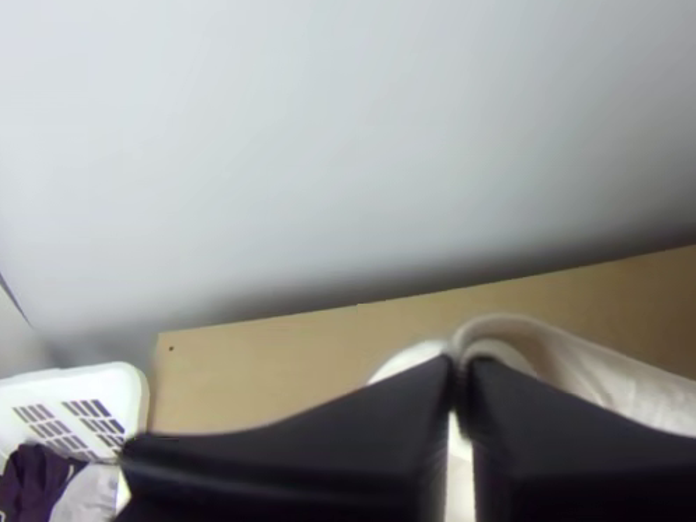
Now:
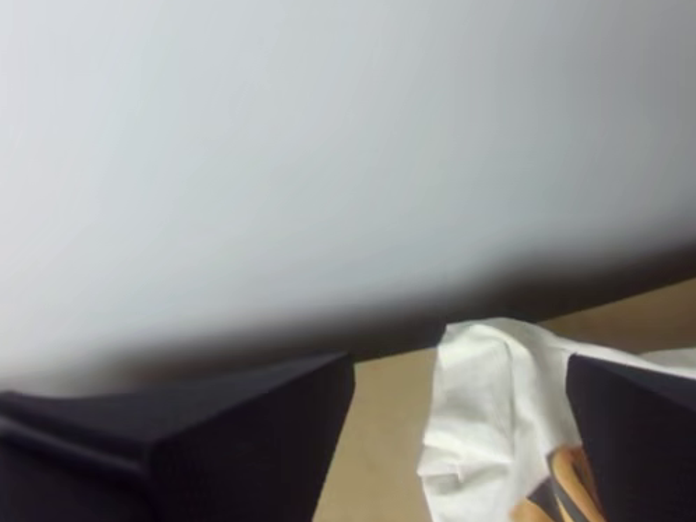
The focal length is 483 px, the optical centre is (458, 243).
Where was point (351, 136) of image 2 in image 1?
[461, 103]
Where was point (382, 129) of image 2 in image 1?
[484, 98]
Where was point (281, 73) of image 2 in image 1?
[411, 51]
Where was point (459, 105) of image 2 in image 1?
[542, 82]
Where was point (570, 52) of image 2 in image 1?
[625, 41]
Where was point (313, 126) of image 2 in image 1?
[432, 94]
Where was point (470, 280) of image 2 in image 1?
[549, 237]
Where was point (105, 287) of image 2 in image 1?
[236, 230]
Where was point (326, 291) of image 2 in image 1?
[429, 241]
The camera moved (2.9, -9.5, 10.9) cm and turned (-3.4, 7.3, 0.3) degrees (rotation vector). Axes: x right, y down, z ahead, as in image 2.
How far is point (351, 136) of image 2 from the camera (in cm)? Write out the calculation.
Same point in image 1: (461, 103)
Lens distortion: small
With the camera's turn undone = (461, 103) rotated by (3.4, -7.3, -0.3) degrees = (398, 70)
Parallax in y = 70 − 136 = -66 px
Pixels from centre = 70 − 243 = -173 px
Depth = (focal length × move down − pixels from centre × move ahead) / parallax = (483 × (-9.5) − (-173) × 10.9) / (-66) = (-4588.5 − (-1885.7)) / (-66) = -2702.8 / (-66) = 41.0 cm
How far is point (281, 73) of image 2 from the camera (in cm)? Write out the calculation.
Same point in image 1: (411, 51)
Lens distortion: too large to triangulate
Depth ≈ 34.3 cm
